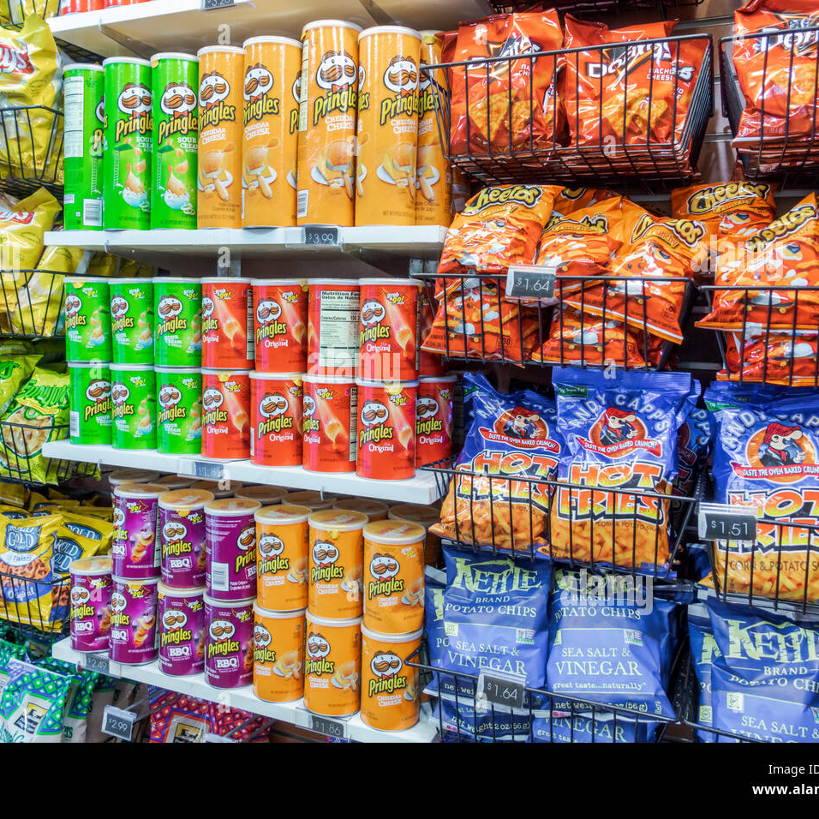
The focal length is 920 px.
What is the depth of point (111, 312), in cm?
136.5
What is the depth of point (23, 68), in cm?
145.3
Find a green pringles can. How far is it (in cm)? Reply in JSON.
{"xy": [176, 138], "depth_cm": 129.0}
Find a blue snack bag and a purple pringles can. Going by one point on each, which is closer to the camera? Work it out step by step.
Blue snack bag: at (784, 490), depth ≈ 102.5 cm
Purple pringles can: at (183, 537), depth ≈ 132.2 cm
Depths: 102.5 < 132.2
Closer to the camera: blue snack bag
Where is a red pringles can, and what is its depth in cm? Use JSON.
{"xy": [386, 429], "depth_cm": 116.9}
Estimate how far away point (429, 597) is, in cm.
122.4
